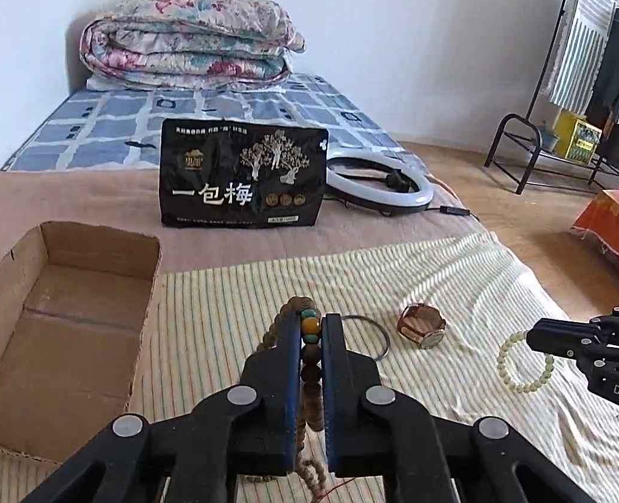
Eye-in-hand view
the striped yellow bedspread near column 218, row 308 minus the open brown cardboard box near column 63, row 331 depth - 8.8 cm
pixel column 74, row 130 → the striped yellow bedspread near column 218, row 308 length - 68.2 cm
pixel column 231, row 143 observed depth - 47.0 cm
pixel column 64, row 456 depth - 21.5 cm
range to pixel column 151, row 322 - 34.1 cm
pixel column 74, row 130 depth estimate - 73.1 cm
sensor-to-pixel column 465, row 119 distance - 201.8 cm
